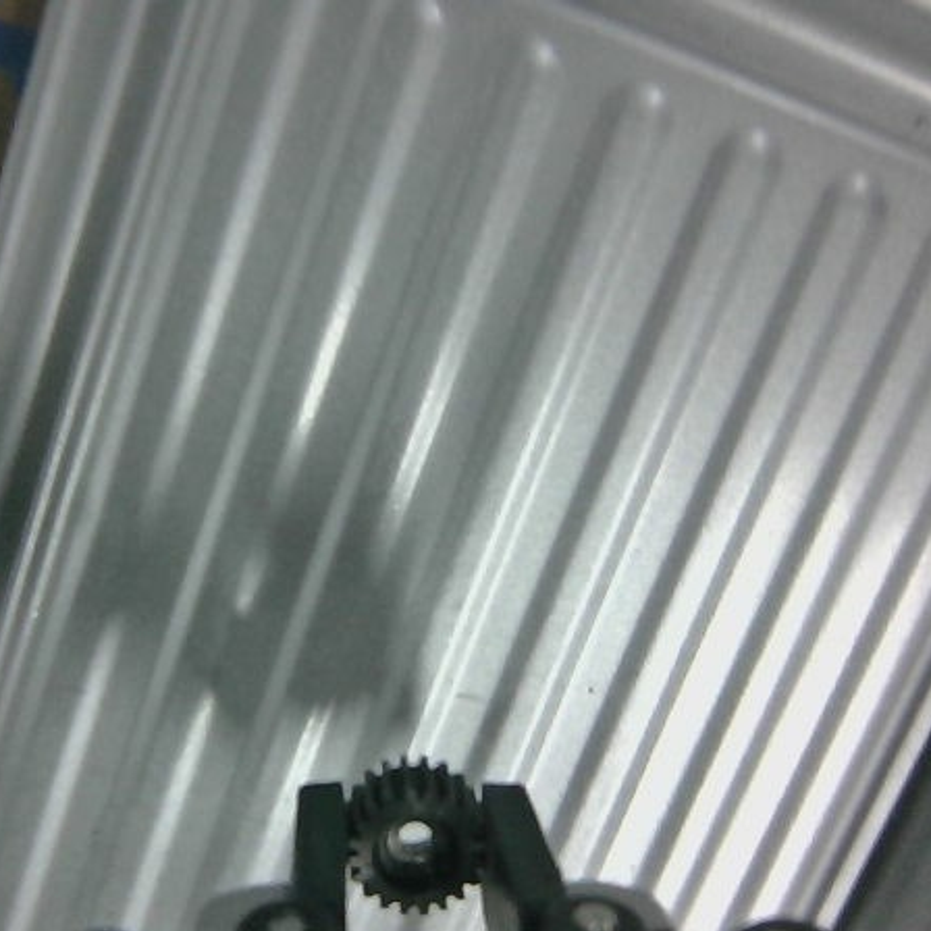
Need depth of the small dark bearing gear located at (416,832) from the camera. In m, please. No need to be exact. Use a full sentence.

Relative to the camera, the small dark bearing gear located at (416,832) sits at a depth of 0.15m.

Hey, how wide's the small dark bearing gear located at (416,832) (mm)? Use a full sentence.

The span of the small dark bearing gear located at (416,832) from edge to edge is 20mm.

